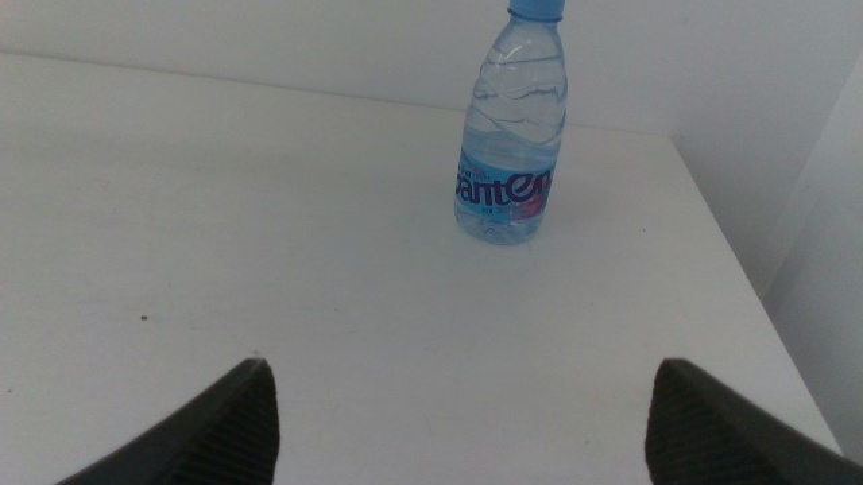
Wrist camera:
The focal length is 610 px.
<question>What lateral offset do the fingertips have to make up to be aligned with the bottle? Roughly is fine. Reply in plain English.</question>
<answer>The side offset from the fingertips to the bottle works out to 5 cm right.</answer>
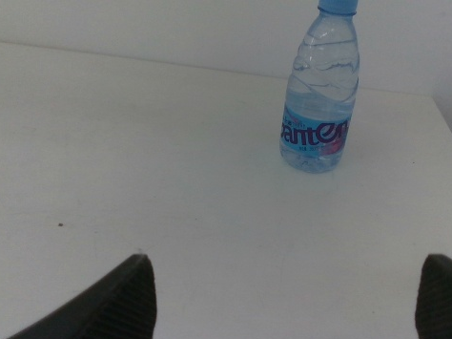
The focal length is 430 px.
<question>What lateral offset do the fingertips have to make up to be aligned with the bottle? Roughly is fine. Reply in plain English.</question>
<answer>The side offset from the fingertips to the bottle works out to 5 cm right.</answer>
